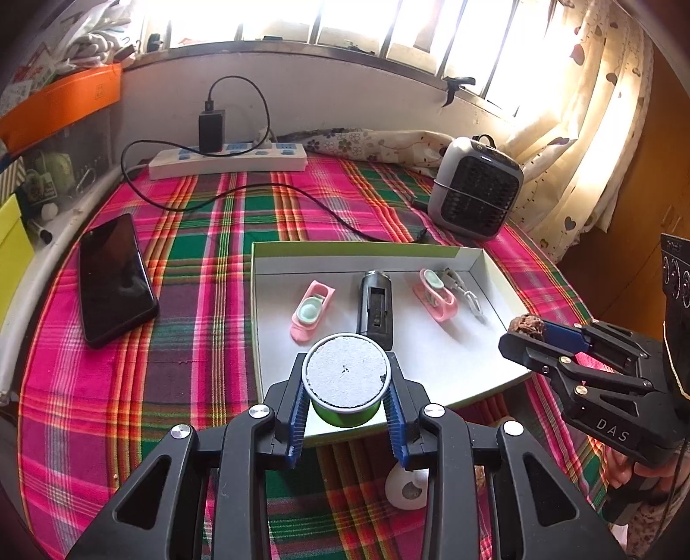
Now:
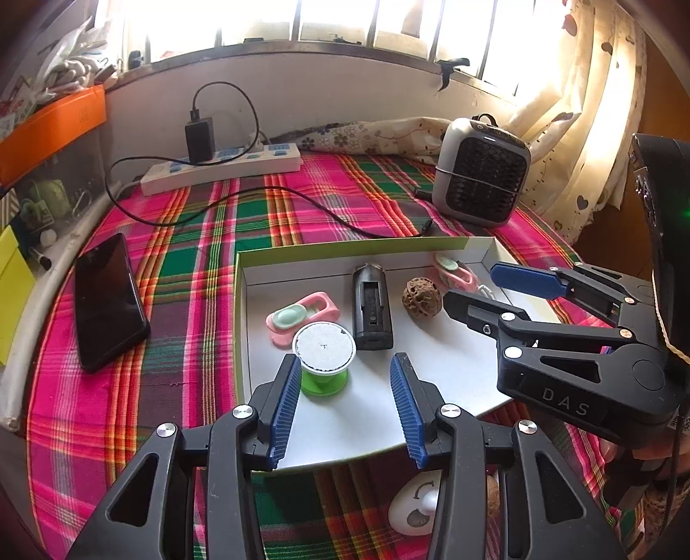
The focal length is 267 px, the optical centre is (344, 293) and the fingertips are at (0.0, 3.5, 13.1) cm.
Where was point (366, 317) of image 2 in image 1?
[371, 318]
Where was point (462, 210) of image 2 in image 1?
[454, 222]
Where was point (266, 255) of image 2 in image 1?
[278, 248]
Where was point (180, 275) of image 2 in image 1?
[189, 259]
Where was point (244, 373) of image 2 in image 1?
[255, 358]
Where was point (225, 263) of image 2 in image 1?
[235, 252]
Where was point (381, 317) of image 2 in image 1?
[384, 320]
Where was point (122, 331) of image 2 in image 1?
[130, 308]
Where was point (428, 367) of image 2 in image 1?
[419, 365]
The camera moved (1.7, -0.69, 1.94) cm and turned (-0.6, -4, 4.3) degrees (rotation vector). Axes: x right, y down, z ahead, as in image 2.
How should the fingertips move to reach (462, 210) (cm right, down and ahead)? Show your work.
In image 1: (454, 222)
Lens distortion: too large to triangulate
Estimated depth: about 29.9 cm
Right of the camera: about 14.7 cm
Down from the camera: about -10.4 cm
Offset = (right, down, depth) - fingertips = (14.7, -10.4, 29.9) - (0.0, 3.5, 13.1) = (14.7, -13.9, 16.8) cm
Between the fingers? no
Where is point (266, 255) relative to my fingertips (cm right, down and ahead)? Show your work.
In image 1: (278, 248)
Lens distortion: small
Without the rotation = (278, 248) rotated by (0.6, 4, -4.3) degrees = (294, 250)
Shift in x = 294 - 266 = 28 px
Pixels from centre = 294 - 344 = -50 px
Depth = (focal length * move right - pixels from centre * move ahead) / shift = (267 * 1.7 - (-50) * 1.94) / 28 = (453.9 - (-97)) / 28 = 550.9 / 28 = 19.7 cm
Right of the camera: about -6.0 cm
Down from the camera: about -2.9 cm
Offset = (right, down, depth) - fingertips = (-6.0, -2.9, 19.7) - (0.0, 3.5, 13.1) = (-6.0, -6.4, 6.6) cm
Between the fingers? no
